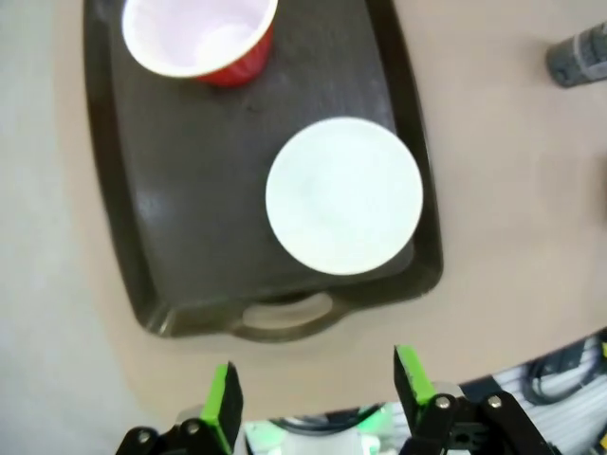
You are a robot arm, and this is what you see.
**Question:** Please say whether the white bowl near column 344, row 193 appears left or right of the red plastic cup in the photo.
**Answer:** right

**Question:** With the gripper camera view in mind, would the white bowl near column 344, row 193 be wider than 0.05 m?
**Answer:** yes

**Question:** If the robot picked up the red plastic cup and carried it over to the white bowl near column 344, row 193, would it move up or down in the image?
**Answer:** down

